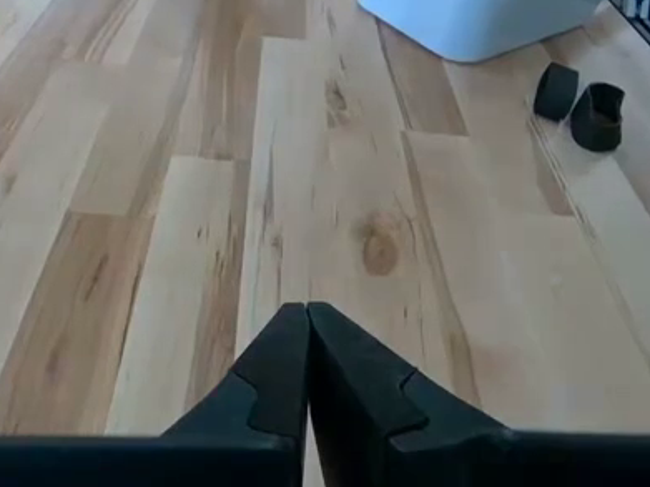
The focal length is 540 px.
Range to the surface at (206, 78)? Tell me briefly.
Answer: It's about 0.343 metres away.
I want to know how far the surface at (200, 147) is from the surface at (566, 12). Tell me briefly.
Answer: Somewhere around 0.314 metres.
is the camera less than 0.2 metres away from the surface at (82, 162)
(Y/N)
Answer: N.
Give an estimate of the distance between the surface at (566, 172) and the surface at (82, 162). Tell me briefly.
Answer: ~0.276 metres
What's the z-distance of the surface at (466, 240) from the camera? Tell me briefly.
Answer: Roughly 0.280 metres.
